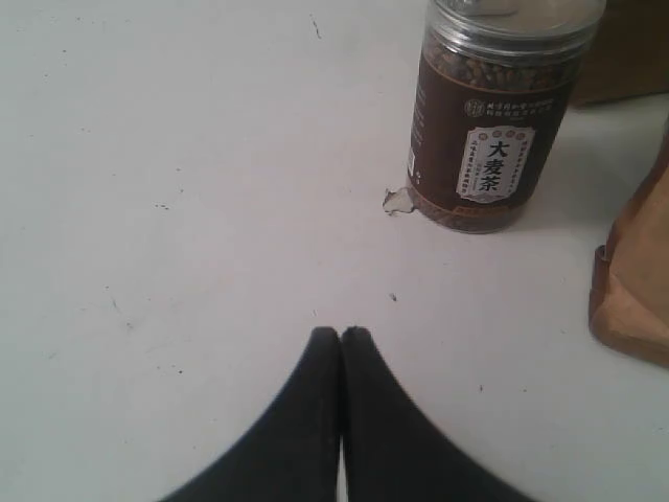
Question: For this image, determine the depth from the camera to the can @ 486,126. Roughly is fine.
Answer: 24 cm

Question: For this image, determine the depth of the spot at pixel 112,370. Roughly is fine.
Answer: 24 cm

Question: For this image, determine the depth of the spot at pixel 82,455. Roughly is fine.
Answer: 21 cm

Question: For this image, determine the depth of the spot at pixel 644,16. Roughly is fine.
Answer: 32 cm

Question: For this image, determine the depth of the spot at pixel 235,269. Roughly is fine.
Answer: 28 cm

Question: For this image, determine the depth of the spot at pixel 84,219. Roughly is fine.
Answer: 31 cm

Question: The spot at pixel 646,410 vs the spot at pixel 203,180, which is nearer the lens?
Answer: the spot at pixel 646,410

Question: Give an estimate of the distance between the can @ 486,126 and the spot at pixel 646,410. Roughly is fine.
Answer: 14 cm

